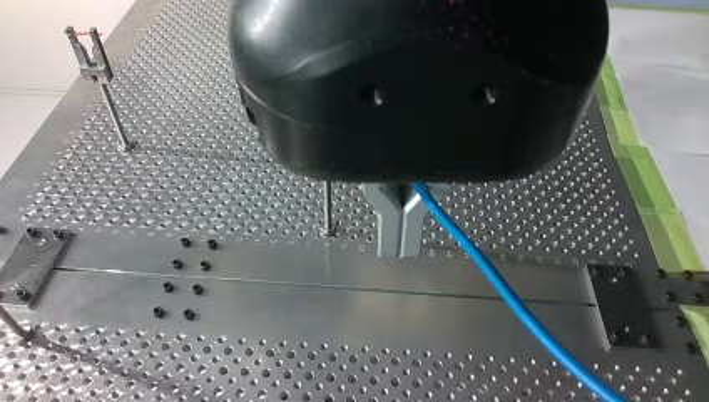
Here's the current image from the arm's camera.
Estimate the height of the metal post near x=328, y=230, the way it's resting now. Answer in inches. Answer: approx. 2.6 inches
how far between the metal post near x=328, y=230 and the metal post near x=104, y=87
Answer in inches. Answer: approx. 12.5 inches
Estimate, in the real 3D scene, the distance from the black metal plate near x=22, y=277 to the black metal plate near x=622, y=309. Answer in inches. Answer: approx. 24.6 inches
